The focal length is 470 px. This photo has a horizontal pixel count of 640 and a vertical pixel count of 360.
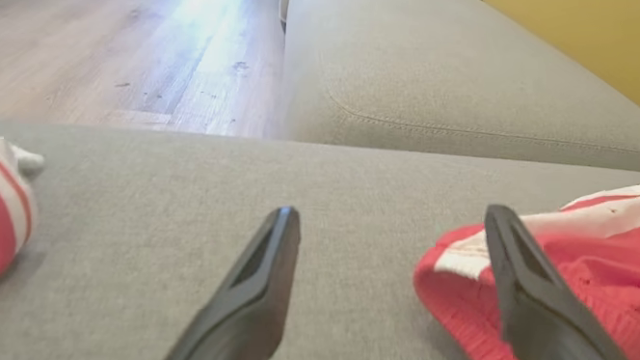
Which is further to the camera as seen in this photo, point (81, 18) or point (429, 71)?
point (81, 18)

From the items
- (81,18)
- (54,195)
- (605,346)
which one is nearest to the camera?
(605,346)

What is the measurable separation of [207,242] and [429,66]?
1.582ft

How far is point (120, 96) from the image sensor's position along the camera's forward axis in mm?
1285

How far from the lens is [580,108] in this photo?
23.97 inches

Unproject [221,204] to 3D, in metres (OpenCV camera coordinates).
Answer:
(-0.055, 0.014, 0.280)

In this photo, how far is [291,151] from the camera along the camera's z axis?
0.353m

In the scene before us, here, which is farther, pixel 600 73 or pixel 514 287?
pixel 600 73

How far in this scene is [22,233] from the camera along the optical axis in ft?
0.714

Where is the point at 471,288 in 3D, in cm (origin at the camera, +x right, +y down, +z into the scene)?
(6.3, 4.5, 19.0)

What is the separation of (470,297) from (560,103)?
0.522 meters

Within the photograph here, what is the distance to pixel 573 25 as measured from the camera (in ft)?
3.261

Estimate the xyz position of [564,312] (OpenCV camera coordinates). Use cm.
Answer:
(3.8, 2.1, 7.0)

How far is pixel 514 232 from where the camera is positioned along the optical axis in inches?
3.59

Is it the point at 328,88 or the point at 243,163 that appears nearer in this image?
the point at 243,163

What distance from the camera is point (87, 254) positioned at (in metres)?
0.233

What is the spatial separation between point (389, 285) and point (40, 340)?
0.146 meters

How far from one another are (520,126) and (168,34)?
1.485 metres

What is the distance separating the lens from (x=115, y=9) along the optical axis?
6.194 ft

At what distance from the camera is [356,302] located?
0.221m

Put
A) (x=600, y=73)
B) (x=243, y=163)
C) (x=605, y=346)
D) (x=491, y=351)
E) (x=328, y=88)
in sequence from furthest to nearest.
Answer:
(x=600, y=73) > (x=328, y=88) > (x=243, y=163) > (x=491, y=351) > (x=605, y=346)

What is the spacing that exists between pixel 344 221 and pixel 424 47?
515 millimetres

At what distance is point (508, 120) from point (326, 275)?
427 millimetres
